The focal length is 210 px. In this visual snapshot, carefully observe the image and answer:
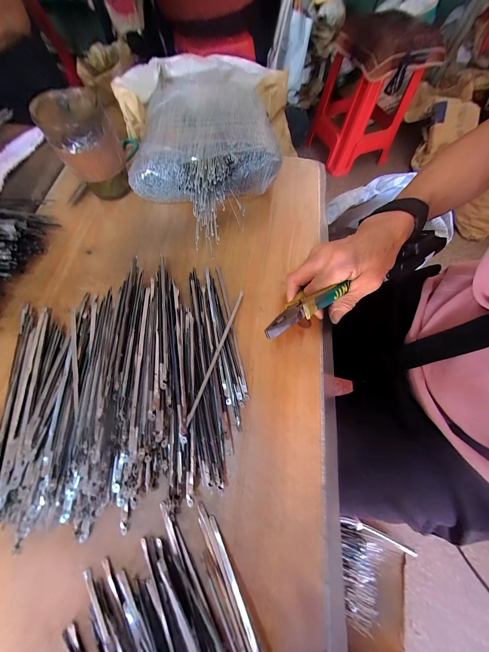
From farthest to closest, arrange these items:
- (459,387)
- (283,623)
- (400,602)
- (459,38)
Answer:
(459,38) → (400,602) → (459,387) → (283,623)

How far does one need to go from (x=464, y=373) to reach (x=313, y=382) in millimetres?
176

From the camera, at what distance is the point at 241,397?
240mm

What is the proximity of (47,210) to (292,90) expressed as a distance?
1989mm

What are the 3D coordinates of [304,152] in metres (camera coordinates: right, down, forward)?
(0.434, -1.257, 1.508)

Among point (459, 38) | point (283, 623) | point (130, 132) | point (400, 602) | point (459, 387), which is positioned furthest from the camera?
point (459, 38)

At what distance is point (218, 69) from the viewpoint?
1.393 feet

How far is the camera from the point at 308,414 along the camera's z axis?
9.41 inches

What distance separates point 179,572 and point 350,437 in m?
0.231

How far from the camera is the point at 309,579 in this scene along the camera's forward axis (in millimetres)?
189

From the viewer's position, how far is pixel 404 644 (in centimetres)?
58.5

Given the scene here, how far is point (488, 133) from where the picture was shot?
0.249m

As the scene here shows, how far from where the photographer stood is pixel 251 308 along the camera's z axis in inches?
11.29

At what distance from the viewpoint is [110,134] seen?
29.6cm

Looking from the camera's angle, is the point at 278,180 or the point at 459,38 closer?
the point at 278,180

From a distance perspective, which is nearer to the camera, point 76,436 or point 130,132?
point 76,436

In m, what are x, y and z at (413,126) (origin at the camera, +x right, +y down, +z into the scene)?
(1.159, -1.364, 1.428)

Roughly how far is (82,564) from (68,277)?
33.0 cm

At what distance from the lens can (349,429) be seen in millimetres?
284

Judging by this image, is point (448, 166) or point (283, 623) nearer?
point (283, 623)

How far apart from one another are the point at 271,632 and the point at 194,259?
1.304ft

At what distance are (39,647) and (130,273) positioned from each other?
0.352 m

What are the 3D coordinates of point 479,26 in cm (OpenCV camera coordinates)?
(159.0, -202.8, 141.4)
